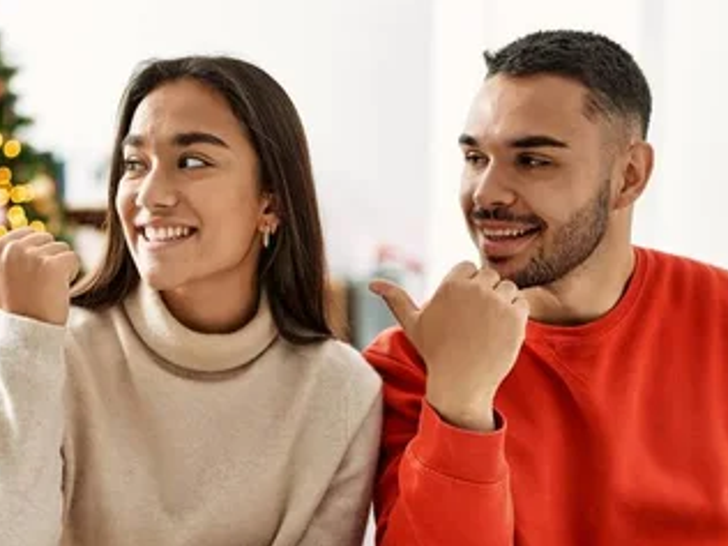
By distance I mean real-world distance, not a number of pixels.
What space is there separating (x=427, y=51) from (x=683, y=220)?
288cm

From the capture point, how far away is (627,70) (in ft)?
5.13

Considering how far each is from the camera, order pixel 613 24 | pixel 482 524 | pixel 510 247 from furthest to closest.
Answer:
pixel 613 24, pixel 510 247, pixel 482 524

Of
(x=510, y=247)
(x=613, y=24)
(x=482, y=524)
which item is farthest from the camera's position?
(x=613, y=24)

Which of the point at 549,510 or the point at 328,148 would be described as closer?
the point at 549,510

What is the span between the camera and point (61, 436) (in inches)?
48.8

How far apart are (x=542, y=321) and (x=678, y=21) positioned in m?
2.41

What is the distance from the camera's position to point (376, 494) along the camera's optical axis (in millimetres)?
1448

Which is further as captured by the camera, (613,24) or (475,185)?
(613,24)

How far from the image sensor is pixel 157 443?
1368 millimetres

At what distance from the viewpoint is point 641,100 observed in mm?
1592

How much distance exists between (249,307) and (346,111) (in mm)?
4977

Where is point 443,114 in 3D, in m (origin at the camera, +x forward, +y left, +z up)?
(5.87, -0.36, 0.72)

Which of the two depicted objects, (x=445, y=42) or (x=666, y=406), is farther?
(x=445, y=42)

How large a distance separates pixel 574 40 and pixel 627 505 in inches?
21.5

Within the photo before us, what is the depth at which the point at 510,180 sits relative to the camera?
4.84 feet

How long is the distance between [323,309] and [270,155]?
19 centimetres

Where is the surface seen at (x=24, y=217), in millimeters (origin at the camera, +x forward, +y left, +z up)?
(5112, 1385, 228)

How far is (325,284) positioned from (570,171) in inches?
12.1

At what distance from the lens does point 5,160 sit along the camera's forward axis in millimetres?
5161

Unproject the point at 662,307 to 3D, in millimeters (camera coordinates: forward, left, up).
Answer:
(1534, -349, -42)

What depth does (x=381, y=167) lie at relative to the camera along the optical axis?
21.0 ft

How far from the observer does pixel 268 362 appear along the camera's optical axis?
56.2 inches
